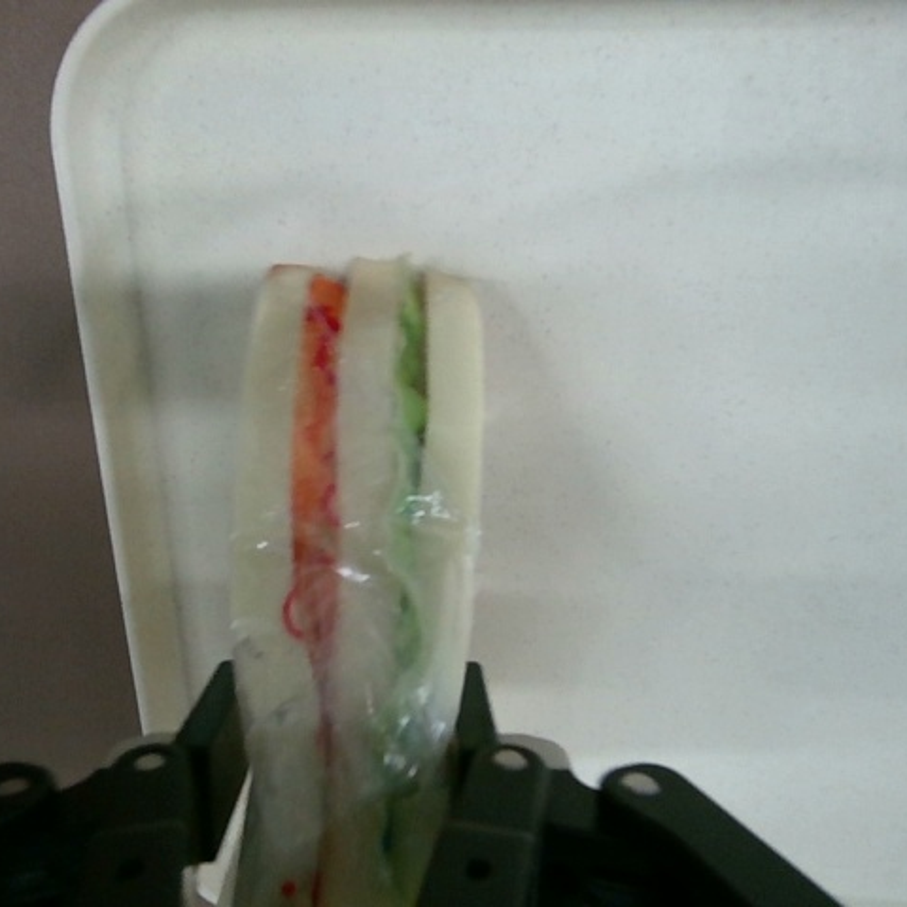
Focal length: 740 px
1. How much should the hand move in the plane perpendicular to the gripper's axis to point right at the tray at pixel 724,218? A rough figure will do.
8 cm right, then 11 cm up
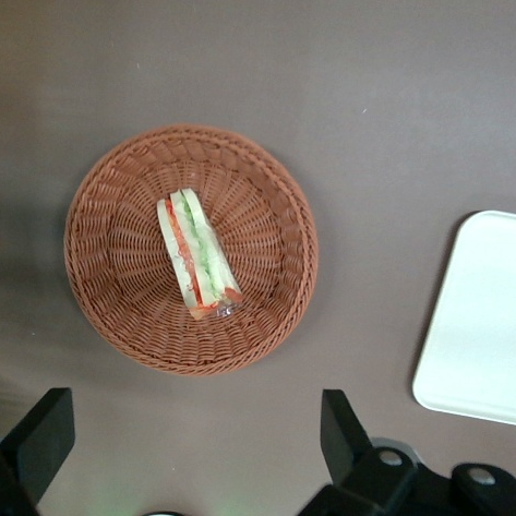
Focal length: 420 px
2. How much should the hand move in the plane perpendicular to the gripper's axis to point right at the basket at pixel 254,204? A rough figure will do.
4 cm right, then 6 cm up
